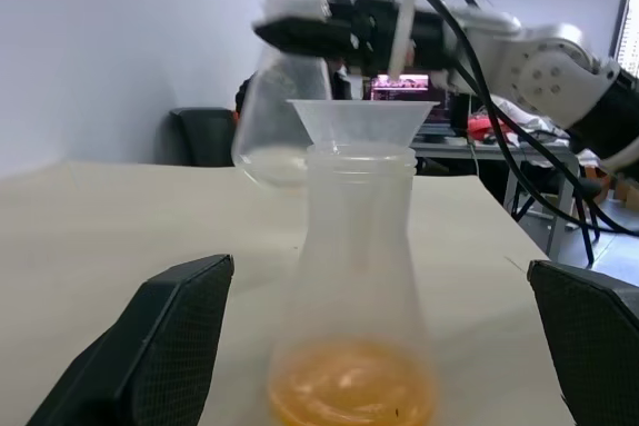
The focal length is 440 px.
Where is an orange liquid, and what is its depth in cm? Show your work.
Pixel: (355, 416)
Opposite edges: (270, 397), (433, 397)
Span in the image = 433 - 270 = 163 px
Physical span ≈ 8.1 cm
Distance = focal length × physical span / span in the image = 440 × 8.1 / 163 = 21.9 cm
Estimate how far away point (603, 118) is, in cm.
30.0
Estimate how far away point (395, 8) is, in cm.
27.7
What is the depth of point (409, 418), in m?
0.203
